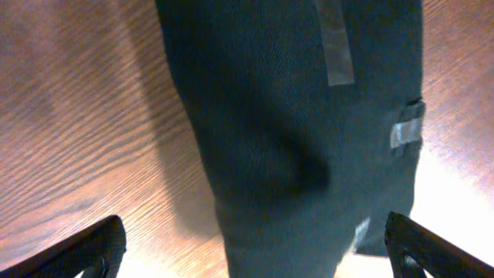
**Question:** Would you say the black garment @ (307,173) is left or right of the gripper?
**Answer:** right

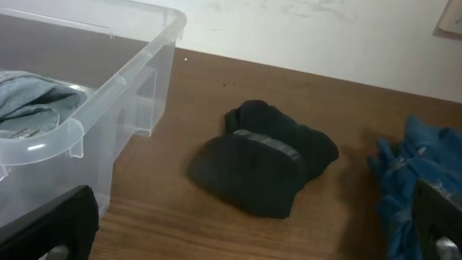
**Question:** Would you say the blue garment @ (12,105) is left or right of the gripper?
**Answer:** left

